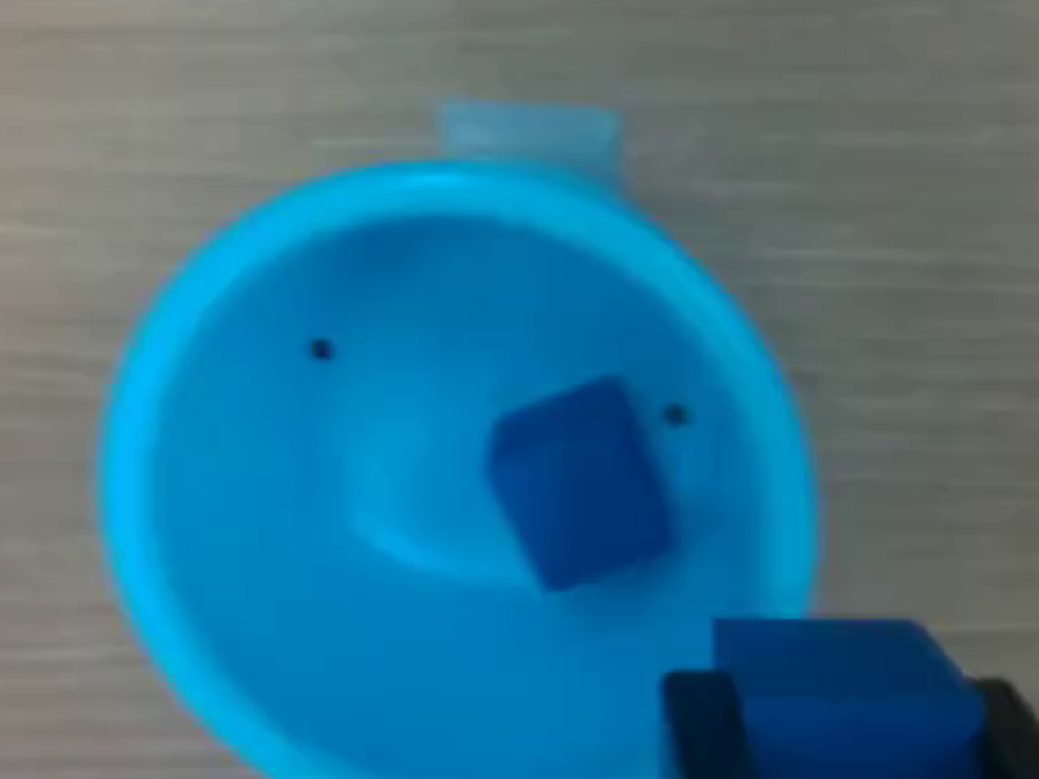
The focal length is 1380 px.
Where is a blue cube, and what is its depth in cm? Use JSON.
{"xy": [572, 477], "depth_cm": 23.2}
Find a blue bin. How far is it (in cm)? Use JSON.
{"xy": [330, 590], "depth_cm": 24.6}
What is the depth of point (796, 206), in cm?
25.4
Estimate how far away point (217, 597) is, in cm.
21.0
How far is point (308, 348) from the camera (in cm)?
25.7
